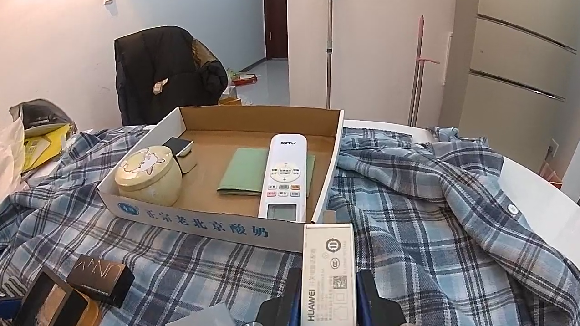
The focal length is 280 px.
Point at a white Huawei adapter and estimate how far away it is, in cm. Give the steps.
Position in the image: (329, 278)
Opposite edges: (302, 283), (355, 283)
Span in pixels = 355 - 302 = 53 px
Physical span: about 2.0 cm
Depth = focal length * physical span / span in pixels = 280 * 2.0 / 53 = 10.6 cm
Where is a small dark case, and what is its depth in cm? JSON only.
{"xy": [181, 149], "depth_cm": 28.6}
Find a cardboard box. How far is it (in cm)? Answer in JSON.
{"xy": [218, 224], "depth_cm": 21.4}
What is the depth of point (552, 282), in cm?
15.8
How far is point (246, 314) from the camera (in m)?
0.18
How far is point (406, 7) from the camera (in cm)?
119.7
